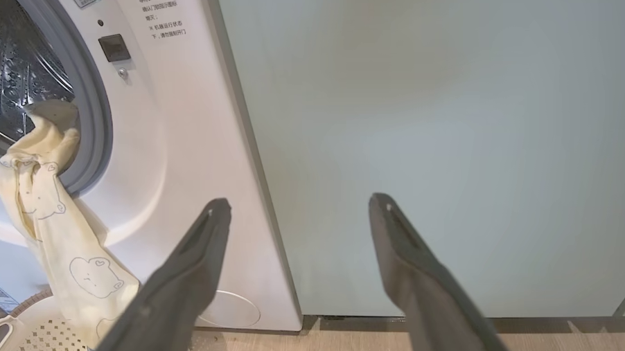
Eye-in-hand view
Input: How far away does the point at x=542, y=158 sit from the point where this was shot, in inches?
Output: around 12.1 inches
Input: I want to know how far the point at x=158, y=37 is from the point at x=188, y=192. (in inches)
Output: around 6.7 inches
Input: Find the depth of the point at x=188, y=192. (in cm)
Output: around 37.0 centimeters
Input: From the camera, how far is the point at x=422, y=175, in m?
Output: around 0.329 meters
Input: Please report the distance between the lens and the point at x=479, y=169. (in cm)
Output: around 32.0 centimeters
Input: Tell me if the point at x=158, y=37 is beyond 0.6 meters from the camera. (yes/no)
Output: no
